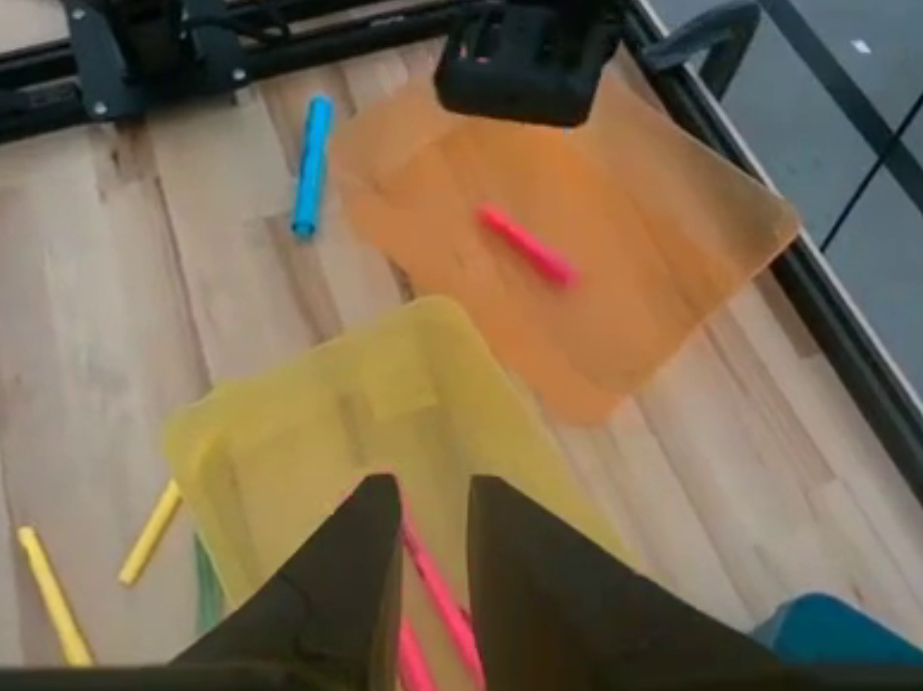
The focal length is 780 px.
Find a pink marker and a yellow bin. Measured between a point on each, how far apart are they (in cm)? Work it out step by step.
Pink marker: at (549, 263), depth ≈ 52.7 cm
Yellow bin: at (397, 403), depth ≈ 49.4 cm
Difference across the image ≈ 14.2 cm
Depth difference = 52.7 - 49.4 = 3.3 cm
Straight-line distance = √(difference across the image² + depth difference²) = √(14.2² + 3.3²) = 14.6 cm
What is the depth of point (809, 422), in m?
0.487
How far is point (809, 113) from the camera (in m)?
1.705
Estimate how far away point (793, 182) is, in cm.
162.5
